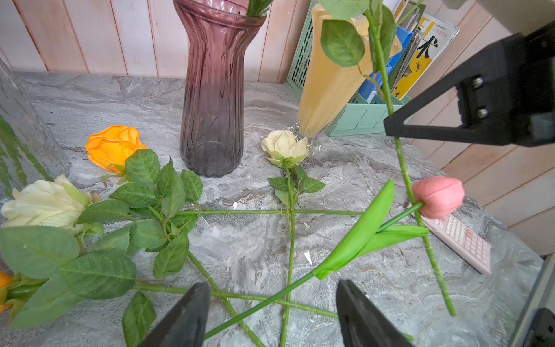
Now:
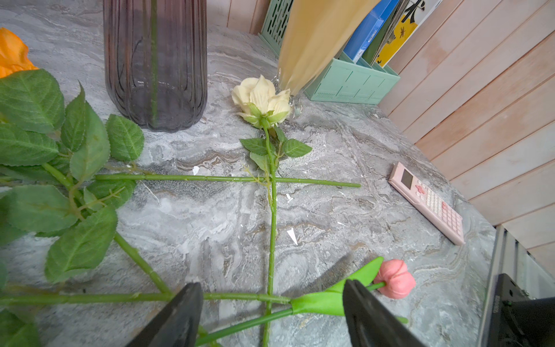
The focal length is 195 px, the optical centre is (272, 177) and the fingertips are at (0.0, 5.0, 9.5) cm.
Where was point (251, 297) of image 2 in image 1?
[273, 300]
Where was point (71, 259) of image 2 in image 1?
[166, 266]
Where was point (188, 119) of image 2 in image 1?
[230, 167]
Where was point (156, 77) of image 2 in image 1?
[210, 138]
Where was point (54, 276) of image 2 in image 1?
[158, 275]
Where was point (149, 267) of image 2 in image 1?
[207, 274]
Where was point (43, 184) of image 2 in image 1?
[148, 219]
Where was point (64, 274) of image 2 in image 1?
[163, 275]
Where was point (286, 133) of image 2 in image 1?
[306, 170]
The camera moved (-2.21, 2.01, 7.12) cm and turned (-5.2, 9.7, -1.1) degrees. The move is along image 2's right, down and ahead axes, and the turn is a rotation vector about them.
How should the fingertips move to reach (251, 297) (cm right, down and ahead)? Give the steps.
In image 1: (273, 300)
Lens distortion: small, but non-square pixels can throw off triangulation
Depth by eye ≈ 16.2 cm
Right of the camera ≈ -1.8 cm
Down from the camera ≈ 9.3 cm
Offset = (right, down, depth) - fingertips = (-1.8, 9.3, 16.2) - (0.0, 5.0, 9.5) = (-1.8, 4.3, 6.7) cm
Between the fingers? no
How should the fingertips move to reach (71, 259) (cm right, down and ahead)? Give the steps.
In image 1: (166, 266)
Lens distortion: small
Corrected for the turn = (166, 266) rotated by (5.2, -9.7, 1.1) degrees = (122, 252)
Shift in x = 122 - 71 = 51 px
Pixels from centre = 122 - 272 = -150 px
Depth = (focal length × move right - pixels from centre × move ahead) / shift = (195 × (-2.21) - (-150) × 7.12) / 51 = (-430.95 - (-1068)) / 51 = 637.05 / 51 = 12.5 cm
Right of the camera ≈ -13.0 cm
Down from the camera ≈ 5.0 cm
Offset = (right, down, depth) - fingertips = (-13.0, 5.0, 12.5) - (0.0, 5.0, 9.5) = (-13.0, 0.0, 3.0) cm
Between the fingers? no
